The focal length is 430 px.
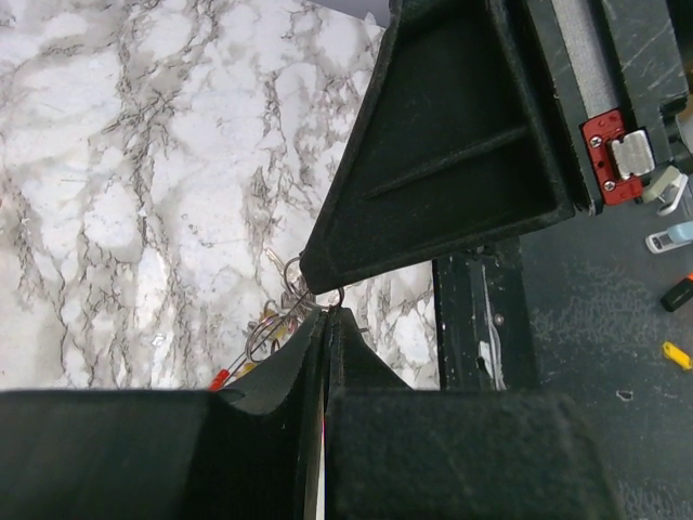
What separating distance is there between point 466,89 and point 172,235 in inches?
13.77

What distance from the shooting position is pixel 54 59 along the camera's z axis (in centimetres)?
42.2

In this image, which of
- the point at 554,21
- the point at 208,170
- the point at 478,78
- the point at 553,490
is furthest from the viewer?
the point at 208,170

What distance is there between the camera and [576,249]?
590mm

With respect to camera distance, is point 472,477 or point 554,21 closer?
point 472,477

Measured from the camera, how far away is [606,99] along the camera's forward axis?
0.087 m

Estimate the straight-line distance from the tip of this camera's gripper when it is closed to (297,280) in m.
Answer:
0.280

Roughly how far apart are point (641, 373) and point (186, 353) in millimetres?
556

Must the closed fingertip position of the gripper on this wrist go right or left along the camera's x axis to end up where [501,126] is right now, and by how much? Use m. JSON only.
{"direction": "right", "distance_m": 0.046}

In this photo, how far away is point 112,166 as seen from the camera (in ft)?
1.317

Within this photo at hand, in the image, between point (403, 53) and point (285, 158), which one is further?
point (285, 158)

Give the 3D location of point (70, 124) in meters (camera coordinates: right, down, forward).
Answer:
(-0.268, -0.136, 0.403)

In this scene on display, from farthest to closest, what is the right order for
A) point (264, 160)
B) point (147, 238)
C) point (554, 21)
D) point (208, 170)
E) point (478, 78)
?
1. point (264, 160)
2. point (208, 170)
3. point (147, 238)
4. point (478, 78)
5. point (554, 21)

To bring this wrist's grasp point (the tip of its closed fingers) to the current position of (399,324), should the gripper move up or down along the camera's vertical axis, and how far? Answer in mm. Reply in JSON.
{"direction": "down", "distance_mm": 43}

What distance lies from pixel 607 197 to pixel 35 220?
42.3 centimetres

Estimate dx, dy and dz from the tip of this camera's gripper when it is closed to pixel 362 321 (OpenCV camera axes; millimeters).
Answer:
(19, 38, 286)

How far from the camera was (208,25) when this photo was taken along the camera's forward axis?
50.8cm

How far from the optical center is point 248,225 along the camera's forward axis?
0.429 m

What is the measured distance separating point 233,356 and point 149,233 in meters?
0.138

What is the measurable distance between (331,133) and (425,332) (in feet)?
0.849

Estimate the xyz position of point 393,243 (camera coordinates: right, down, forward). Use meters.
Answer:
(0.013, -0.007, 0.126)

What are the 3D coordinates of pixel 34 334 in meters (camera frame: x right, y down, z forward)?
(-0.248, 0.054, 0.329)

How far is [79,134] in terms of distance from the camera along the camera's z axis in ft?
1.318

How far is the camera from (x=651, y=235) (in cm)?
66.1

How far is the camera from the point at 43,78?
41.0 centimetres

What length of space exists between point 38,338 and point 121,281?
0.242 feet
